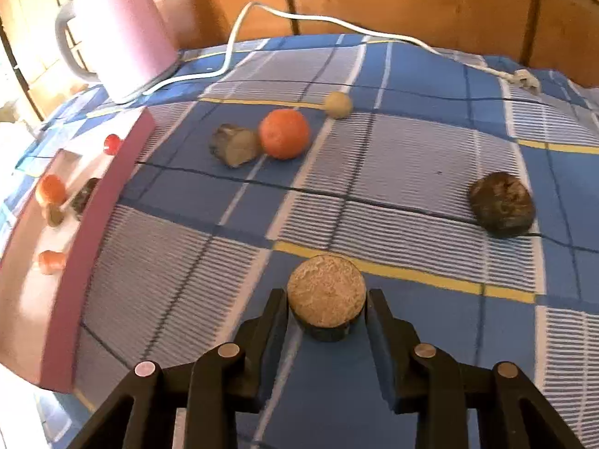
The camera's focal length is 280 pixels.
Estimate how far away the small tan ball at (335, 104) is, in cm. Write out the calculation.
Real size ≈ 2.5 cm
Edges: (324, 107), (352, 101)
Apparent size = √((352 − 324)² + (107 − 101)²) = 29 px
Distance from the camera = focal length × real size ÷ apparent size = 280 × 2.5 ÷ 29 = 24.1 cm
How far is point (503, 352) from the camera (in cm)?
11.6
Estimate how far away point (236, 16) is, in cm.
40.0
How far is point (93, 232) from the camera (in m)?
0.169
